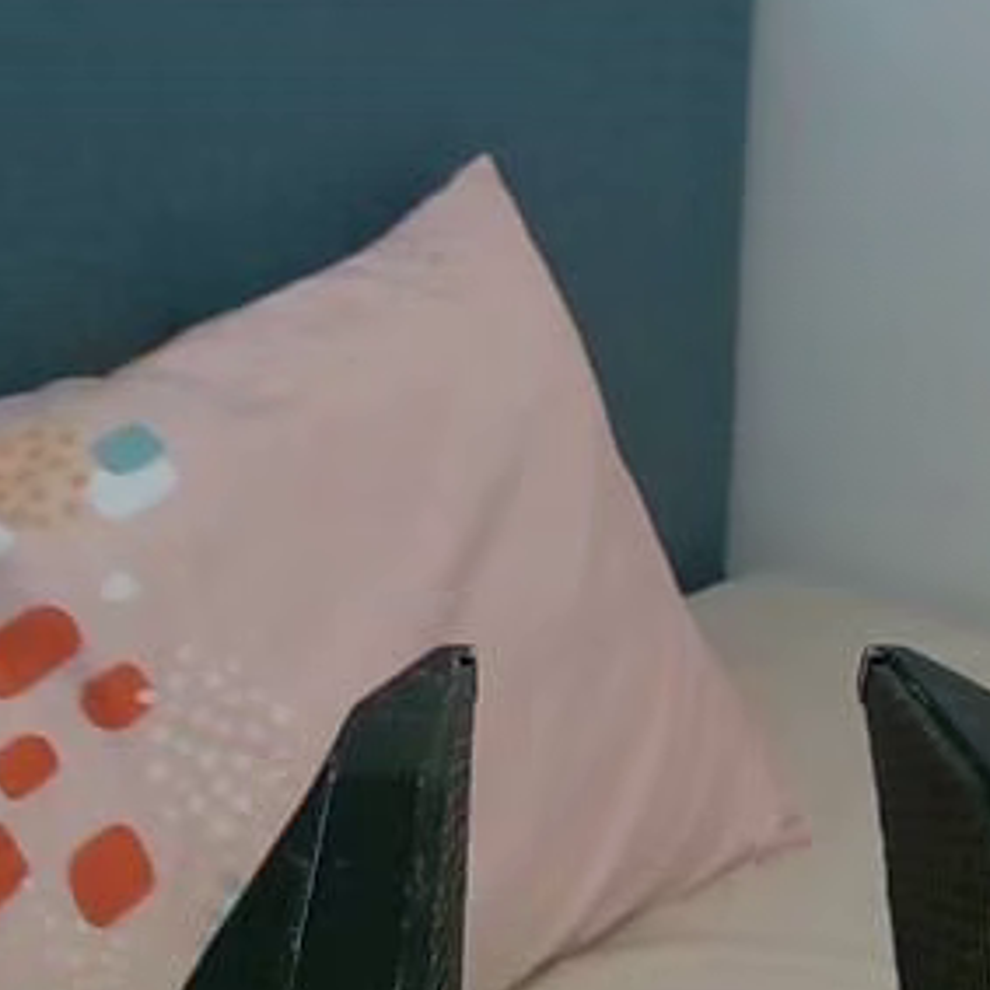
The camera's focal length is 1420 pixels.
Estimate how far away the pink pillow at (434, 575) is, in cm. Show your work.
Physical span ≈ 33.3 cm
Endpoints: (281, 291), (617, 916)
Span in the image = √((617 − 281)² + (916 − 291)²) = 710 px
Depth = focal length × physical span / span in the image = 1420 × 33.3 / 710 = 66.6 cm
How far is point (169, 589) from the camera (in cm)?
52.7
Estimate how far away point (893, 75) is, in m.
0.86
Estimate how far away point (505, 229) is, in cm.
71.4
